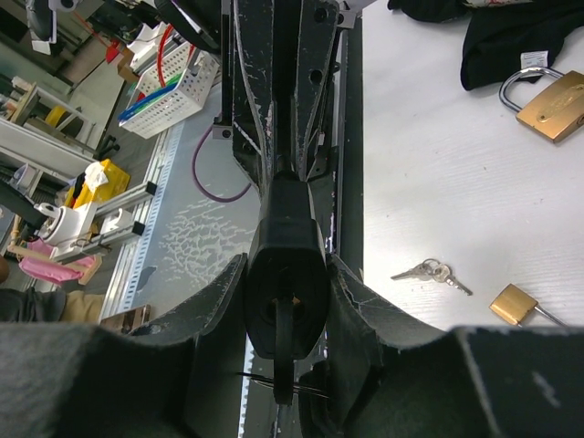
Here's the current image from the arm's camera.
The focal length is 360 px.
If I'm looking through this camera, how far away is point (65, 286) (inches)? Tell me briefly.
The camera is separated from point (65, 286) by 113.1 inches.

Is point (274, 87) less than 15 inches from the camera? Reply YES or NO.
YES

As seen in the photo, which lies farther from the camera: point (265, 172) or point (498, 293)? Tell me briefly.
Of point (265, 172) and point (498, 293), the more remote from the camera is point (498, 293).

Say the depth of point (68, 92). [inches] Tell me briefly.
From where the picture was taken, point (68, 92) is about 181.1 inches away.

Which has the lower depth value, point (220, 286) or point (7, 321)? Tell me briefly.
In the comparison between point (220, 286) and point (7, 321), the closer to the camera is point (220, 286).

